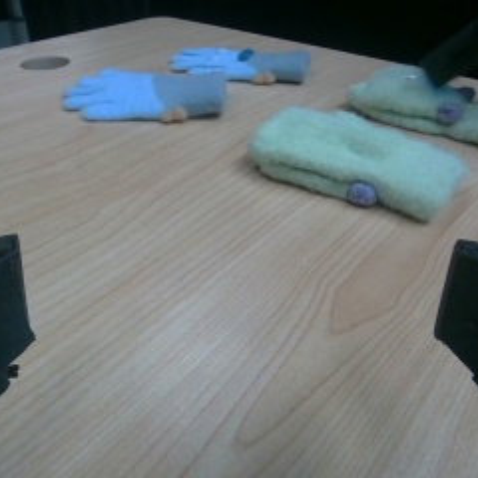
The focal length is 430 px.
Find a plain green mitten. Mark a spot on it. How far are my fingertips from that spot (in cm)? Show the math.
Where the fingertips would meet: at (228, 268), depth ≈ 11.4 cm
Plain green mitten: at (397, 96), depth ≈ 31.6 cm
Ahead = object depth − fingertip depth = 31.6 − 11.4 = 20.2 cm
Right of the fingertips ≈ 14.2 cm
Down from the fingertips ≈ -11.2 cm
Distance = √(ahead² + right² + down²) = √(20.2² + 14.2² + (-11.2)²) = 27.1 cm
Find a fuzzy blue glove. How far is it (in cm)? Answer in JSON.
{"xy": [118, 94], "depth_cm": 34.2}
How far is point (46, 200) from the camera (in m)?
0.238
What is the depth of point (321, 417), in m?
0.137
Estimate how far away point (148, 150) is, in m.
0.285
